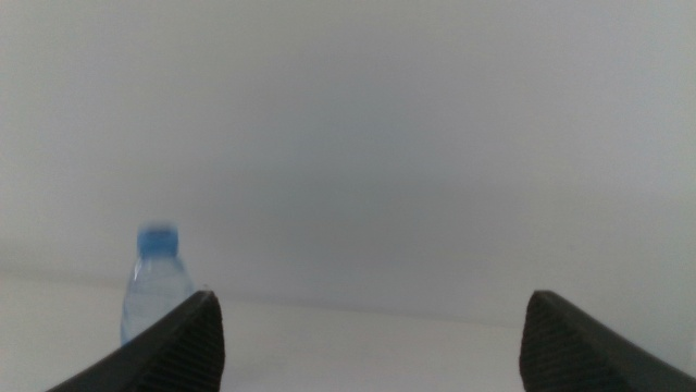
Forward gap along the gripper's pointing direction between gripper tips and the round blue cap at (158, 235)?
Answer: About 0.267 m
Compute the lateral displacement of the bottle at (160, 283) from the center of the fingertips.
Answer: Left by 0.160 m
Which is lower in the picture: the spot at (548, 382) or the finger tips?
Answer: The spot at (548, 382)
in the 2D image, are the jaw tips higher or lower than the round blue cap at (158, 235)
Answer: Lower
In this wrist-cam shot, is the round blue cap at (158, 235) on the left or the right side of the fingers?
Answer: Left
